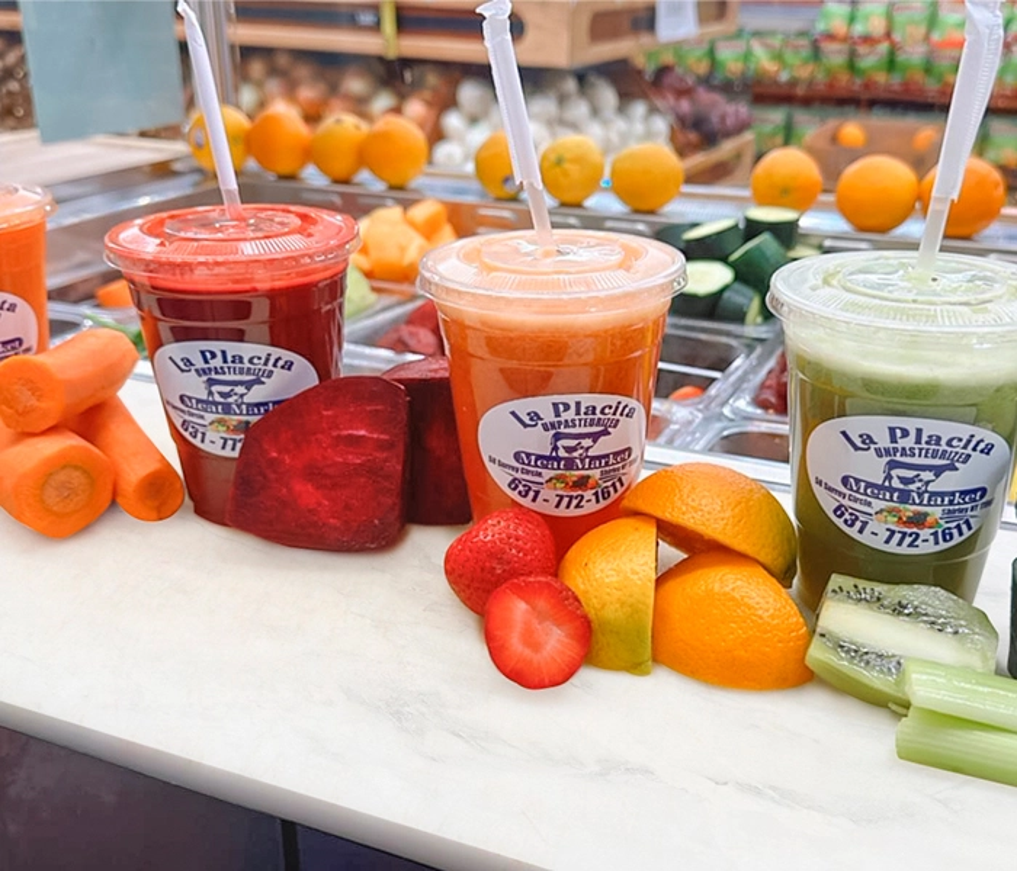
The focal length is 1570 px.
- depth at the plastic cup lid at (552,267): 58.4 cm
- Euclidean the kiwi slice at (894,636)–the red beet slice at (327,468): 22.9 cm
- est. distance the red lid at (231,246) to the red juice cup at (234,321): 3.0 cm
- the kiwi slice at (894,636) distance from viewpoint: 53.6 cm
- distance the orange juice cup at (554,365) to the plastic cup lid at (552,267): 3.9 cm
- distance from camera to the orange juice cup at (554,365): 57.3 cm
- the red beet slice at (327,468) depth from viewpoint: 62.4 cm
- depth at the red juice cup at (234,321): 61.4 cm
